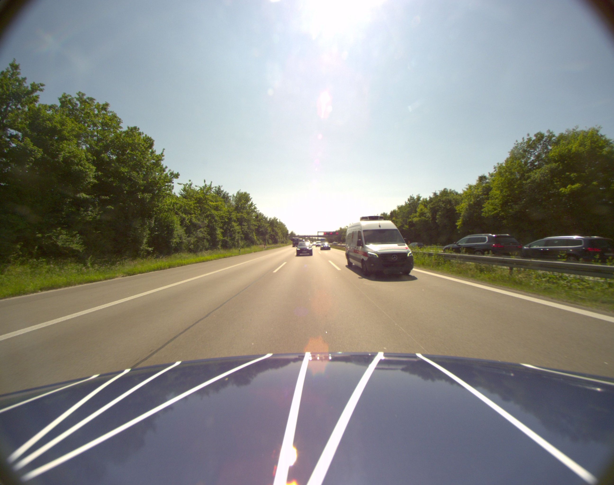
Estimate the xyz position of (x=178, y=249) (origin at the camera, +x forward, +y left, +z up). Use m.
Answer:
(23.46, 14.11, -0.45)

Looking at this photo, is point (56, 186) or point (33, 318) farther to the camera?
point (56, 186)

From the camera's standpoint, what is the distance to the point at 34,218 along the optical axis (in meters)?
11.5

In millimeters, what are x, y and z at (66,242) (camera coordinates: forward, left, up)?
(12606, 14108, 128)

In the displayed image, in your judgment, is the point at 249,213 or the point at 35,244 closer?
the point at 35,244

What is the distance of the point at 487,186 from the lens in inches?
1449

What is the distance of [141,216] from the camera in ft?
63.5

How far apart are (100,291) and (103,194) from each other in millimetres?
12363

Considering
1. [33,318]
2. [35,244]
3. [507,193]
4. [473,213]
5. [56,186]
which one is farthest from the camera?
[473,213]

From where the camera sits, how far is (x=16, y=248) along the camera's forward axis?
405 inches

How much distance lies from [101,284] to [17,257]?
179 inches

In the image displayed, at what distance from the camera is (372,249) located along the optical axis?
11567 millimetres

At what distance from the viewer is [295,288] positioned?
7982mm

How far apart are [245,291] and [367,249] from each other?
22.9 ft

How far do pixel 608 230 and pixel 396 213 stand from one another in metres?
51.6

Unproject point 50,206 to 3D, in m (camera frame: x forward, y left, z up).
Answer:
(12.03, 14.41, 2.17)

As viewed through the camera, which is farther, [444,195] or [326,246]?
[444,195]

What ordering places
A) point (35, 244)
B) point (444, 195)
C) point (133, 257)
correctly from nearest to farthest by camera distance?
point (35, 244) → point (133, 257) → point (444, 195)

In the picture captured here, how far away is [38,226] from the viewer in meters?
11.7

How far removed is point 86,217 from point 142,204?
14.3ft

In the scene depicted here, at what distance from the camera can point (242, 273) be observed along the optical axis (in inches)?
482

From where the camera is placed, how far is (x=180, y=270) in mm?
15452

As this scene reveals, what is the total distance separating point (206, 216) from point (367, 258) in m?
28.0
